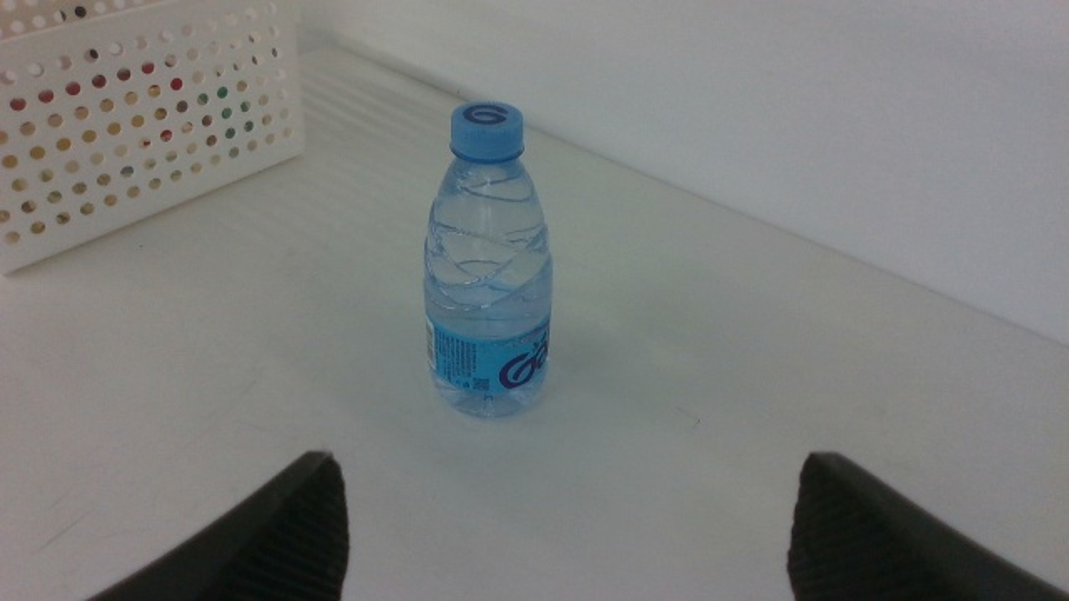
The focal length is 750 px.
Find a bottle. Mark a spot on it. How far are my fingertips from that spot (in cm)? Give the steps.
Where the fingertips would meet: at (575, 502), depth ≈ 11.9 cm
Bottle: at (488, 261), depth ≈ 34.3 cm
Forward = object depth − fingertip depth = 34.3 − 11.9 = 22.4 cm
Right of the fingertips ≈ -2.7 cm
Down from the fingertips ≈ -5.0 cm
Straight-line distance = √(forward² + right² + down²) = √(22.4² + (-2.7)² + (-5.0)²) = 23.1 cm
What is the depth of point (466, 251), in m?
0.343
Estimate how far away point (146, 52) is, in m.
0.476
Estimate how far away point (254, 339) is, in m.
0.452
